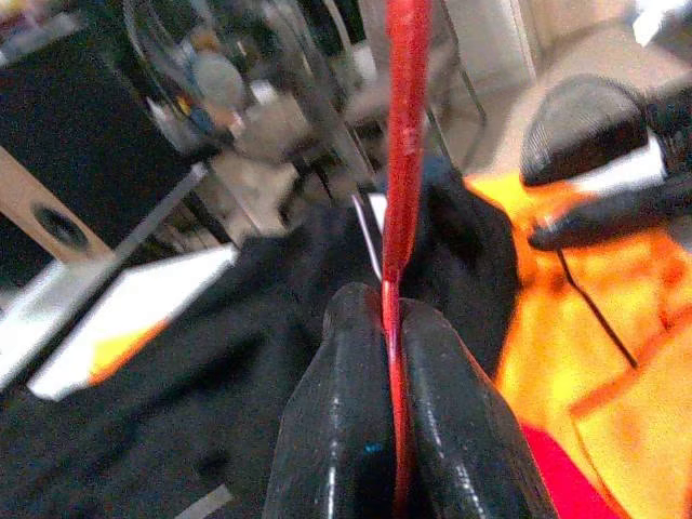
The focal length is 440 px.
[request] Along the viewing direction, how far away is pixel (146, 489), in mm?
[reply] 264 millimeters
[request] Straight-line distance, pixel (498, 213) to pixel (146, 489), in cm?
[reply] 27.9 centimeters
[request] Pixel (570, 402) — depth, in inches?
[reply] 8.0 inches
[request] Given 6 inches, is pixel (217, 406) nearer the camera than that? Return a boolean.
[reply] False
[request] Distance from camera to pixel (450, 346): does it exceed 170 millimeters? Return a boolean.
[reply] False
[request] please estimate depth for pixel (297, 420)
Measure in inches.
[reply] 2.5 inches
